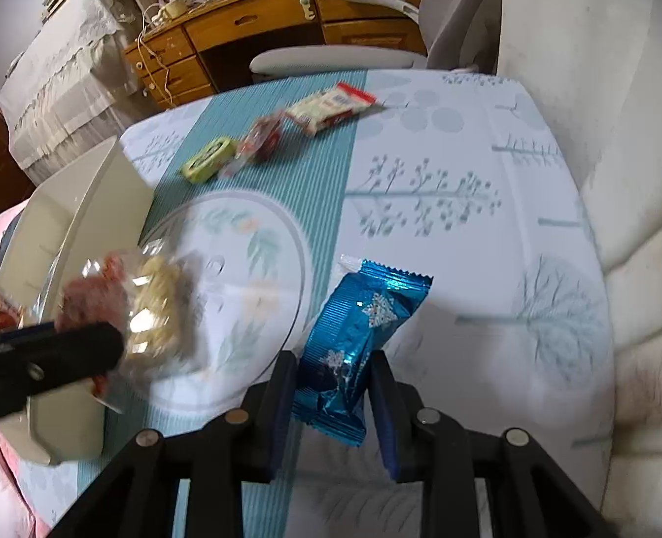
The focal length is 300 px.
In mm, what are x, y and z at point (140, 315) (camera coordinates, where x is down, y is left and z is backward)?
(35, 149, -200)

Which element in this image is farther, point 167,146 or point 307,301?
point 167,146

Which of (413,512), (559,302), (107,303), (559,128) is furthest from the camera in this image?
(559,128)

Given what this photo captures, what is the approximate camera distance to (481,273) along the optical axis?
0.193 m

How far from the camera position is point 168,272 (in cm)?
22.0

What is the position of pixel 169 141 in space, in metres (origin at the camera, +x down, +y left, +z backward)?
(-0.183, 0.228, -0.356)

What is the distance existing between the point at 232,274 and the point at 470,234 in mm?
187

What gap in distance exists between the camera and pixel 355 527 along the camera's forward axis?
13.7 cm

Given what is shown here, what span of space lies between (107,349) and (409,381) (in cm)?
16.2

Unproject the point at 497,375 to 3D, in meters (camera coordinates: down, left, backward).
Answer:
(0.066, -0.106, -0.162)

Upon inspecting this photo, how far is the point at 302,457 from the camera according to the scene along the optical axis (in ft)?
0.537

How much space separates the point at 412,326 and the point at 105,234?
0.270 m

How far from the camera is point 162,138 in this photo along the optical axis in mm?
367

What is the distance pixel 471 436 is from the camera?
0.068 metres

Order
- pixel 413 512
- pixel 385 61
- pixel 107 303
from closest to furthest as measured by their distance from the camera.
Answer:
pixel 107 303 < pixel 413 512 < pixel 385 61

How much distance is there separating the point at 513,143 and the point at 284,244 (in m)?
0.240

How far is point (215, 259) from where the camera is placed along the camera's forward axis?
24.3 centimetres

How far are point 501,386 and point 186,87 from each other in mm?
1396

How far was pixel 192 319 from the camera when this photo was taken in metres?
0.222

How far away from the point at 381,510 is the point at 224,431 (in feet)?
0.458

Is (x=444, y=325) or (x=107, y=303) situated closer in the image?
(x=107, y=303)

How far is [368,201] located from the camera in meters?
0.237

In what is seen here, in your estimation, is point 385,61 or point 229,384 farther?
point 385,61
